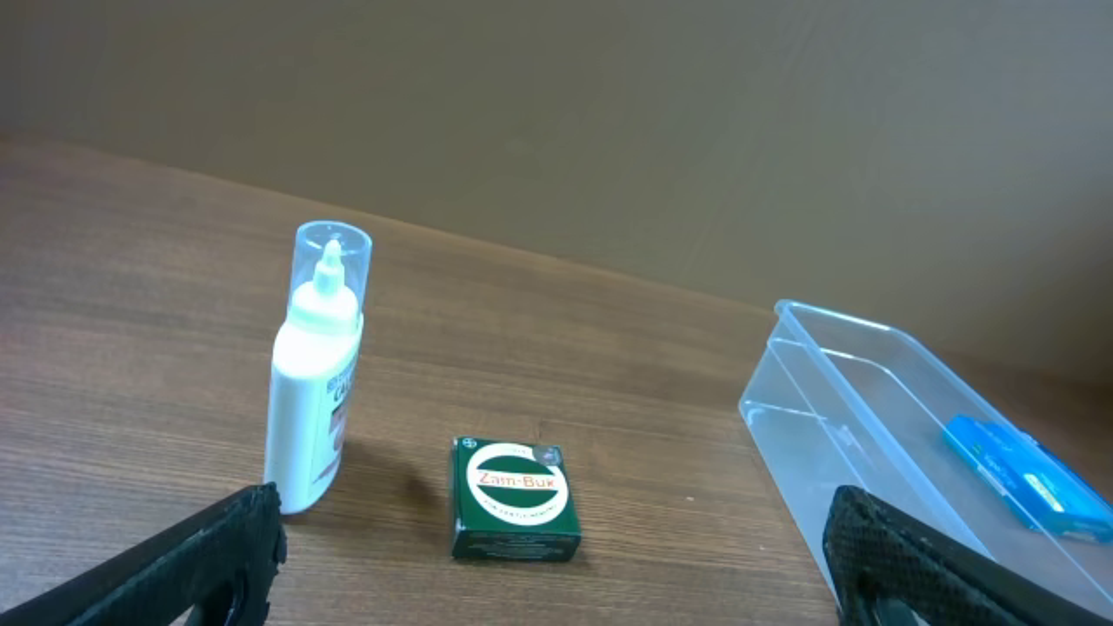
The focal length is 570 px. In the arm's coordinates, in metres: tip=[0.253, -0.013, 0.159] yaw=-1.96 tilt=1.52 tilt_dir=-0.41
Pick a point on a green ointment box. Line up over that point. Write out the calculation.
Green ointment box: at (515, 522)
Where the gripper would land: below the image
Error right in the image ≈ 0.025 m
Error up in the image ≈ 0.127 m
Image right, in the arm's axes = (cos(yaw), sin(yaw)) = (cos(-1.96), sin(-1.96)) = (-0.379, -0.925)
Image up, in the arm's axes = (-sin(yaw), cos(yaw)) = (0.925, -0.379)
Move = error right × image right + error up × image up = 0.025 × (-0.379, -0.925) + 0.127 × (0.925, -0.379) = (0.108, -0.071) m
Goal = tip + move = (0.253, -0.013) + (0.108, -0.071) = (0.361, -0.084) m
Length of the move = √(0.108² + (-0.071)²) = 0.129 m
Lined up before moving (within 0.02 m)? 0.129 ≥ 0.02, so no
